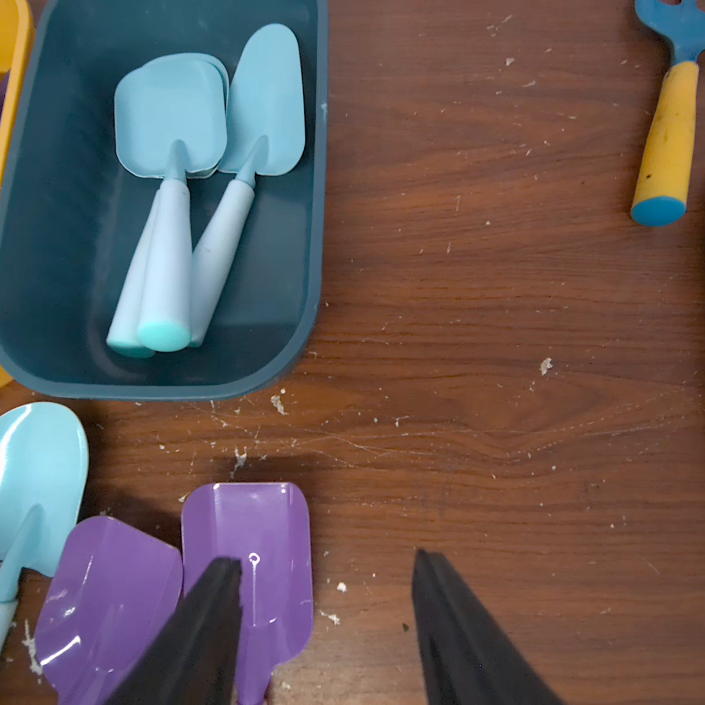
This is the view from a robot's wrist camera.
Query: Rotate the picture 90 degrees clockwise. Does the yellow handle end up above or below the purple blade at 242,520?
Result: Below.
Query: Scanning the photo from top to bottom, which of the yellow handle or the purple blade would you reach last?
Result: The purple blade.
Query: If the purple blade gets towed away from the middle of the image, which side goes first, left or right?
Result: Left.
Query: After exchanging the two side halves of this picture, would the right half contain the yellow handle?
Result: No.
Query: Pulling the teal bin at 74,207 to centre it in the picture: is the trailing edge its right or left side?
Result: Left.
